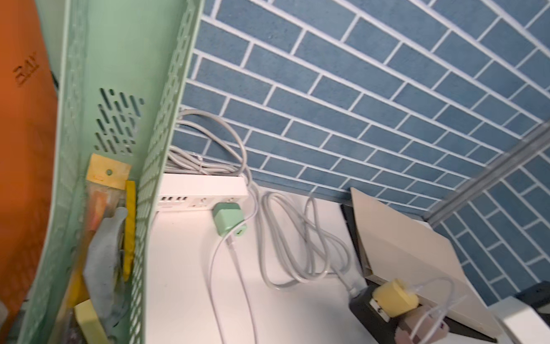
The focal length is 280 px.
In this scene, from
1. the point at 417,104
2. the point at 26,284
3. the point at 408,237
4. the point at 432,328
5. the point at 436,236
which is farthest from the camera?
the point at 436,236

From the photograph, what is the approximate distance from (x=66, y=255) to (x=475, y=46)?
0.653 meters

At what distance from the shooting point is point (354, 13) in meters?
0.426

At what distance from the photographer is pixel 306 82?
18.64 inches

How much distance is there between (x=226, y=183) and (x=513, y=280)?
2.297 feet

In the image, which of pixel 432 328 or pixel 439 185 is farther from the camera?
pixel 439 185

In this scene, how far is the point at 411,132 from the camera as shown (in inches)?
24.55

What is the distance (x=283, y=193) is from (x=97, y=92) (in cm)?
35.1

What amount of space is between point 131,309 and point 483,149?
2.583 ft

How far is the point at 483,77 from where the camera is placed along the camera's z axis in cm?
57.7

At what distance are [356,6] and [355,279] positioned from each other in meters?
0.395

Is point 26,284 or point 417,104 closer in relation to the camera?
point 26,284

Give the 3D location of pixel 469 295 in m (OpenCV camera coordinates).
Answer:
(0.394, 0.243, 0.636)

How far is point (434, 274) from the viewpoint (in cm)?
62.7

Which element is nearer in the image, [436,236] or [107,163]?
[107,163]

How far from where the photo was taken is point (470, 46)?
524 millimetres

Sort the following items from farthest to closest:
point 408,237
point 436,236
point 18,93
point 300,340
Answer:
1. point 436,236
2. point 408,237
3. point 300,340
4. point 18,93

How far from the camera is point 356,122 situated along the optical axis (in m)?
0.562

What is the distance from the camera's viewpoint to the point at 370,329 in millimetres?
439

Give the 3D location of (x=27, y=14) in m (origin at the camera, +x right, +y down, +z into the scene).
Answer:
(-0.208, -0.124, 0.216)

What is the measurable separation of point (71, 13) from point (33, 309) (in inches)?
7.92

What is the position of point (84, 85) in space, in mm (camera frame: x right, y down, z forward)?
(-207, -87, 282)

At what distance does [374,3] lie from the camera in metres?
0.426
